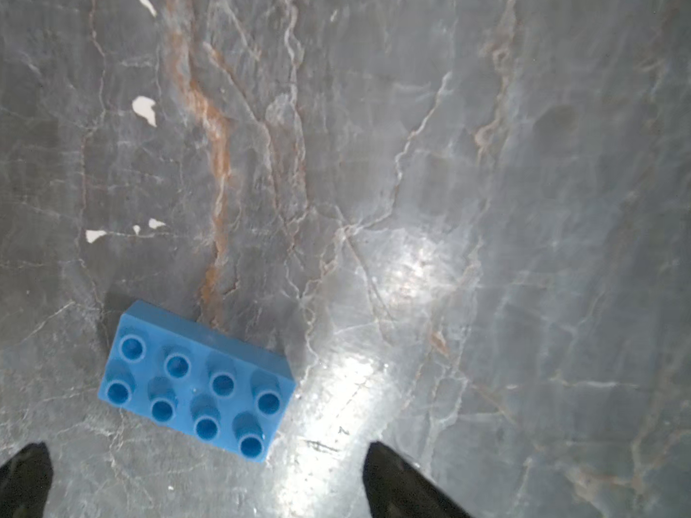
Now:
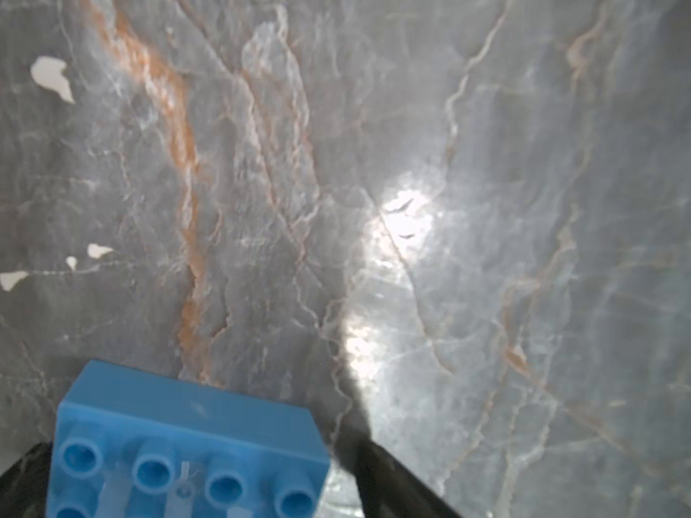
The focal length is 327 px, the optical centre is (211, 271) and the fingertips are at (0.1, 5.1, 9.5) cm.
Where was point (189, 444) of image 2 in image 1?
[203, 354]
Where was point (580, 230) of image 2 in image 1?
[484, 254]
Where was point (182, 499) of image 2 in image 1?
[193, 393]
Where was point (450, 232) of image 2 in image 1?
[394, 242]
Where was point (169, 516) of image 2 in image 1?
[183, 401]
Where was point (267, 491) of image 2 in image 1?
[250, 393]
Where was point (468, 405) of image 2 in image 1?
[402, 372]
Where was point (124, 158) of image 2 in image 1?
[182, 165]
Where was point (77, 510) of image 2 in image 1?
[123, 386]
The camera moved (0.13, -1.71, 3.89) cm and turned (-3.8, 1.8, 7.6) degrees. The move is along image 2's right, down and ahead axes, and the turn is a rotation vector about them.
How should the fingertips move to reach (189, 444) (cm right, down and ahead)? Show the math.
Same point in image 1: (203, 354)
Lens distortion: small
Without the rotation = (203, 354) rotated by (3.8, -1.8, -7.6) degrees = (202, 332)
Parallax in y = 332 - 444 = -112 px
Pixels from centre = 332 - 271 = 61 px
Depth = (focal length × move down - pixels from centre × move ahead) / parallax = (327 × (-1.71) - 61 × 3.89) / (-112) = (-559.17 - 237.29) / (-112) = -796.46 / (-112) = 7.1 cm
Right of the camera ≈ -0.5 cm
Down from the camera ≈ 3.5 cm
From the fingertips = (right, down, depth) - fingertips = (-0.5, 3.5, 7.1) - (0.1, 5.1, 9.5) = (-0.6, -1.6, -2.4) cm
If I closed now, would that point be between the fingertips? no
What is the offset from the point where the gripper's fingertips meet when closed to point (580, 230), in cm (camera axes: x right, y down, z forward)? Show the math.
Same point in image 1: (484, 254)
Lens distortion: small
Without the rotation = (484, 254) rotated by (3.8, -1.8, -7.6) degrees = (463, 198)
Parallax in x = 463 - 580 = -117 px
Pixels from centre = 463 - 211 = 252 px
Depth = (focal length × move right - pixels from centre × move ahead) / parallax = (327 × 0.13 - 252 × 3.89) / (-117) = (42.51 - 980.28) / (-117) = -937.77 / (-117) = 8.0 cm
Right of the camera = (x - centre x) × depth / focal length = (580 - 211) × 8.0 / 327 = 9.0 cm
Down from the camera = (y - centre y) × depth / focal length = (230 - 271) × 8.0 / 327 = -1.0 cm
From the fingertips = (right, down, depth) - fingertips = (9.0, -1.0, 8.0) - (0.1, 5.1, 9.5) = (8.9, -6.1, -1.5) cm
If I closed now, would that point be between the fingertips? no
